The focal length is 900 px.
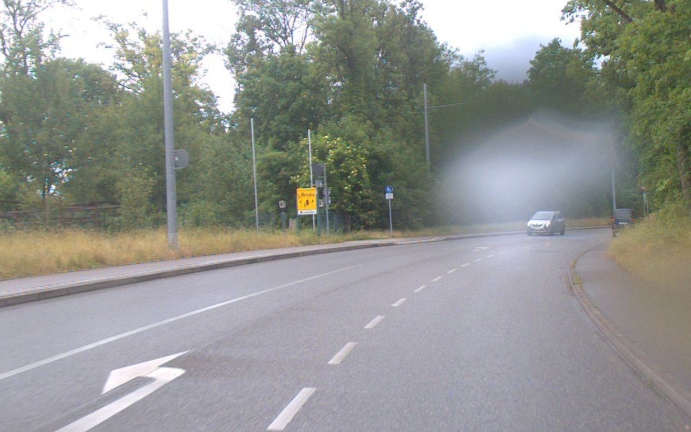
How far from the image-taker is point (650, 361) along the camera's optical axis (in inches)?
343

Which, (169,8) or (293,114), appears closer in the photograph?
(169,8)

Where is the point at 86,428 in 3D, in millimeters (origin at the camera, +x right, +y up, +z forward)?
(-1812, -1424, 6552)

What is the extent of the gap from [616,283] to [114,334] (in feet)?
33.9

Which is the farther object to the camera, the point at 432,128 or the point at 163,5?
the point at 432,128

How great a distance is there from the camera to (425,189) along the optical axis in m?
59.6

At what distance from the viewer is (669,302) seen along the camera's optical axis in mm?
13626

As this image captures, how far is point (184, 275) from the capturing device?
21555 mm

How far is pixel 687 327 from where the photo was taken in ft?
35.5

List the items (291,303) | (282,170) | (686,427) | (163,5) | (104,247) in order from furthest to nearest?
(282,170)
(163,5)
(104,247)
(291,303)
(686,427)

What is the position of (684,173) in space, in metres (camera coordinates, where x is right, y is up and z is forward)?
(8.36, 1.00, 21.71)

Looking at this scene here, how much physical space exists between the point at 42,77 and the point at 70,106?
134 centimetres

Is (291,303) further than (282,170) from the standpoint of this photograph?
No

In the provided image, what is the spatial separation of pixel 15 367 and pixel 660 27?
15066 millimetres

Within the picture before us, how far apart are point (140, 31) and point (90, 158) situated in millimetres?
49356

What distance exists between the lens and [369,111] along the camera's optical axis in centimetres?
6454

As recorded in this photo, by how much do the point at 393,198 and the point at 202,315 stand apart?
127 feet

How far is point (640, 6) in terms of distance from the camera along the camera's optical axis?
71.2 feet

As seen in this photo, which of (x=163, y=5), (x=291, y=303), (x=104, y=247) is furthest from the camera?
(x=163, y=5)

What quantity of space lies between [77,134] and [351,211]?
22.8 meters

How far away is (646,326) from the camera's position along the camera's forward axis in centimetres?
1126

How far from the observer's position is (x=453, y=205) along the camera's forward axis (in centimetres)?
6603

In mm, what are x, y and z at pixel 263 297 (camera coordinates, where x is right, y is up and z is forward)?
(-1464, -1393, 16543)
